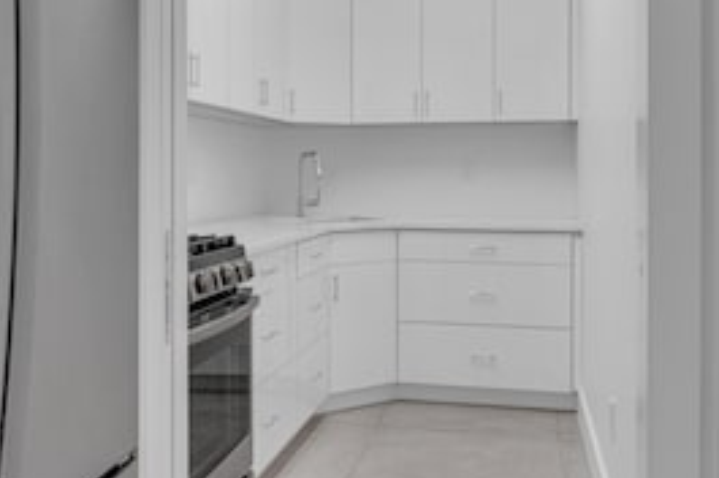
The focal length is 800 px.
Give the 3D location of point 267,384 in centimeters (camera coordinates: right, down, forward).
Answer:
(-35, 53, 304)

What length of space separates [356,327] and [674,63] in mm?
3077

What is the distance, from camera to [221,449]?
2393mm

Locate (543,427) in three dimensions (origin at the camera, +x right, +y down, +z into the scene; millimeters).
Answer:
(861, 869, 3905)

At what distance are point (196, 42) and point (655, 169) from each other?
2.17 meters

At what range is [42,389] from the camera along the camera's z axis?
946mm

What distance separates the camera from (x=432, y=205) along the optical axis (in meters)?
4.82

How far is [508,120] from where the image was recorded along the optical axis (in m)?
4.43

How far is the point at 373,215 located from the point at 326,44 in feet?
3.53

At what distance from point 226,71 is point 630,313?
1935mm

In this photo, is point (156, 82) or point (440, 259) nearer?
point (156, 82)

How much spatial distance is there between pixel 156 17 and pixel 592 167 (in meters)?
2.60

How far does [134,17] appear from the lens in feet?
3.89

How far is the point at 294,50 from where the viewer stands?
14.0ft

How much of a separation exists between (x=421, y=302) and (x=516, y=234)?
604 mm

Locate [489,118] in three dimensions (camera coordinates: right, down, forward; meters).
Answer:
(0.71, -0.68, 4.40)

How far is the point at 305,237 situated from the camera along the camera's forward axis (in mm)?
3530

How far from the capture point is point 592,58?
133 inches

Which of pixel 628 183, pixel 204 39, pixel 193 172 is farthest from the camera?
pixel 193 172

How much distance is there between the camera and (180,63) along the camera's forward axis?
1.40m

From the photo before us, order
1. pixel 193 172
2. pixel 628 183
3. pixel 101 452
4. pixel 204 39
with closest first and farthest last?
pixel 101 452, pixel 628 183, pixel 204 39, pixel 193 172

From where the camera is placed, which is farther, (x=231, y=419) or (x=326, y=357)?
(x=326, y=357)

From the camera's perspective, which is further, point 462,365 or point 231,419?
point 462,365
